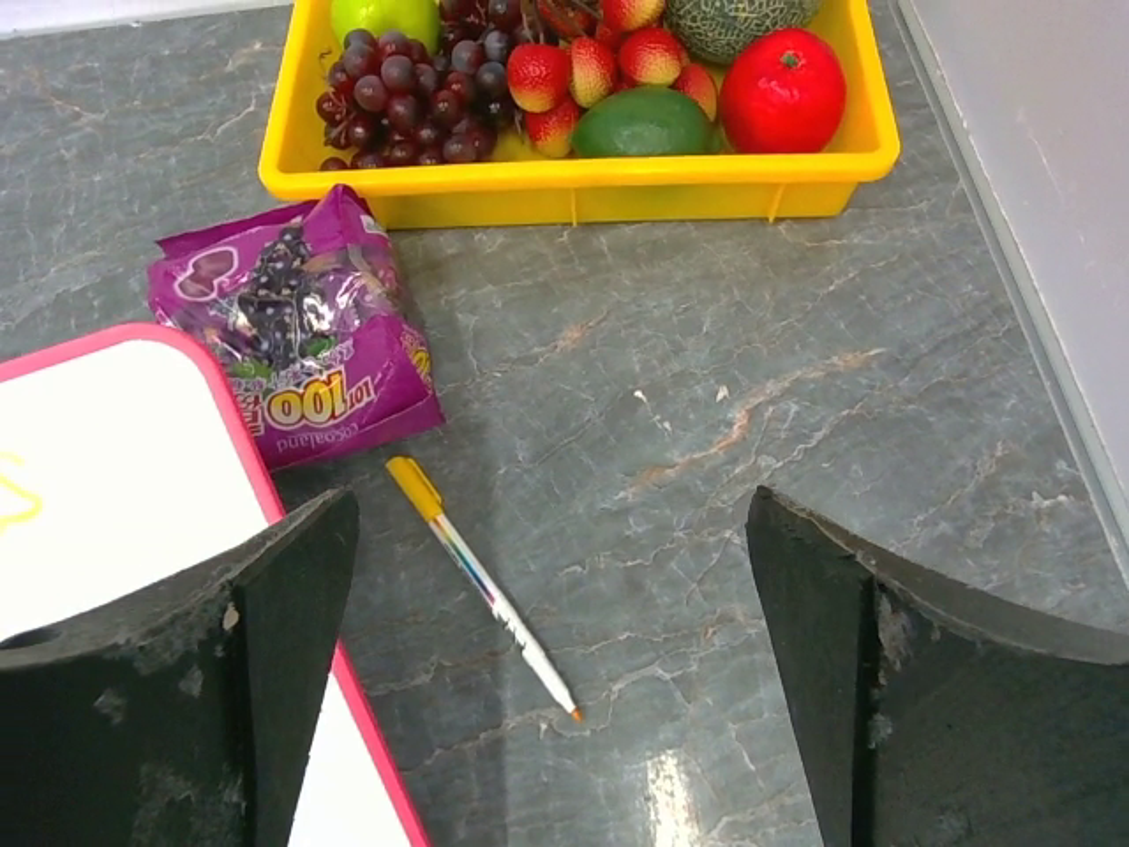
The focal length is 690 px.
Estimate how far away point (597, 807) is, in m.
0.329
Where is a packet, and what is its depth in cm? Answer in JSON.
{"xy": [291, 292], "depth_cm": 36.4}
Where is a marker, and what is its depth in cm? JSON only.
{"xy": [406, 472], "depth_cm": 38.7}
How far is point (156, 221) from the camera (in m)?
0.476
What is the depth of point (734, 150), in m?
0.443
